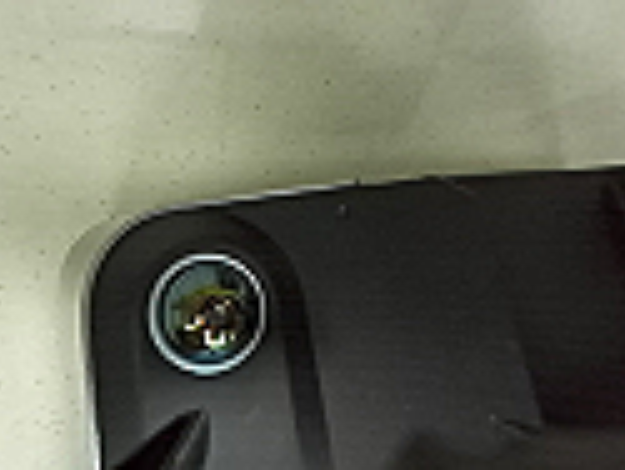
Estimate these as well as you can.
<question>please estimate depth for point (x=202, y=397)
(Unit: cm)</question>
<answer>Approximately 19.6 cm</answer>
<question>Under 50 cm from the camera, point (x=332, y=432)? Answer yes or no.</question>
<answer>Yes</answer>
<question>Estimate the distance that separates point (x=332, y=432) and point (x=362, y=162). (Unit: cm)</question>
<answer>Approximately 42.1 cm</answer>
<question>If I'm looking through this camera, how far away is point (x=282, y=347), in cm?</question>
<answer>Approximately 21.4 cm</answer>
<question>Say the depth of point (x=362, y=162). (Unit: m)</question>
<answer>Approximately 0.588 m</answer>
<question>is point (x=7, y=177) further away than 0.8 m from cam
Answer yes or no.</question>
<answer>No</answer>
